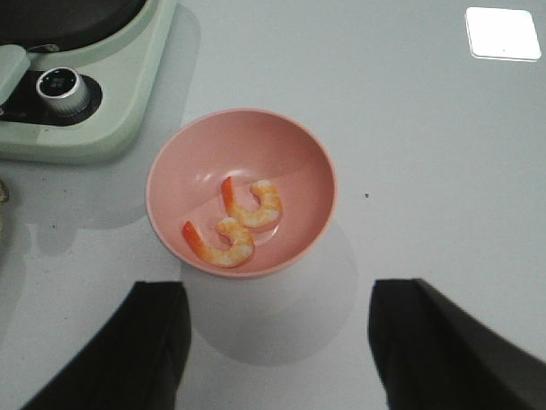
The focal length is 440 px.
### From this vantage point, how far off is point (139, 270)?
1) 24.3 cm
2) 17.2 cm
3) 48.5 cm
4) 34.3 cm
4) 34.3 cm

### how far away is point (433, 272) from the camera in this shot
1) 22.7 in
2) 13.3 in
2) 13.3 in

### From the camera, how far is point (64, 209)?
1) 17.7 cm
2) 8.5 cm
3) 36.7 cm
3) 36.7 cm

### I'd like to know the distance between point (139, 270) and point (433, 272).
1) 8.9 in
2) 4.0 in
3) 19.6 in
1) 8.9 in

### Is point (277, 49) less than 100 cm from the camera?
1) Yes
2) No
1) Yes

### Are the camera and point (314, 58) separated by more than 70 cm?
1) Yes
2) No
2) No

